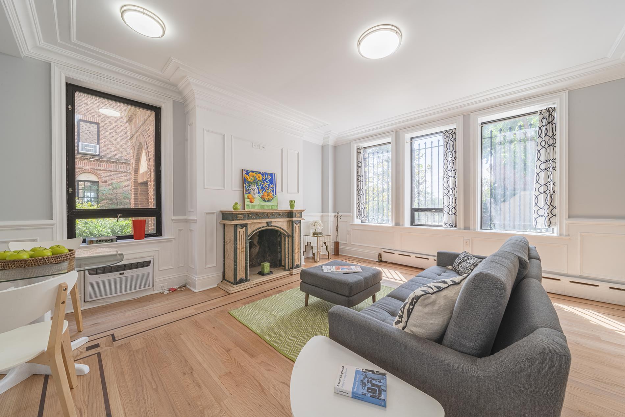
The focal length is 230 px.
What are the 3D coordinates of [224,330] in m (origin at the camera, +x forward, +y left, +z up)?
(2.31, 0.86, -1.20)

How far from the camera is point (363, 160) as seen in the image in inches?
216

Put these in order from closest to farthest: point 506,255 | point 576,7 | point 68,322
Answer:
point 506,255
point 576,7
point 68,322

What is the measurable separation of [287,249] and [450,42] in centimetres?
361

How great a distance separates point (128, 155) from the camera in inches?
126

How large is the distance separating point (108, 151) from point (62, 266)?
2128 millimetres

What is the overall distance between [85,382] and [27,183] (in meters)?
2.20

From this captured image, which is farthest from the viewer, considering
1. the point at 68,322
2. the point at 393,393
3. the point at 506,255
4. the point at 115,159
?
the point at 115,159

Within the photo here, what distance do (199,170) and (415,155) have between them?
158 inches

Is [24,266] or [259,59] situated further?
[259,59]

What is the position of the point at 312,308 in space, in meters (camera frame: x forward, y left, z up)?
(2.78, -0.01, -1.19)

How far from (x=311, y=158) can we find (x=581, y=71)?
4.30 metres

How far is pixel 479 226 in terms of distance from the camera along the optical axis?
12.9 ft

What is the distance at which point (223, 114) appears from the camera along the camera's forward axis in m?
3.62

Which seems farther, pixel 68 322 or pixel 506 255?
pixel 68 322

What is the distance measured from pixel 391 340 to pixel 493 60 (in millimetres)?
3434

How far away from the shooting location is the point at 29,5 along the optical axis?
202 cm

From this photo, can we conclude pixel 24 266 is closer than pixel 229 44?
Yes

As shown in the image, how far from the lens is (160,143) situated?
344 centimetres

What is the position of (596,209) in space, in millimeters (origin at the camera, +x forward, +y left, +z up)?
(3018, -3663, -13)

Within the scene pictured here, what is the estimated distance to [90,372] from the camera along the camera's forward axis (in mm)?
1746

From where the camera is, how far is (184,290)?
11.1 feet

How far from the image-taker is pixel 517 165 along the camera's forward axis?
3.67 metres
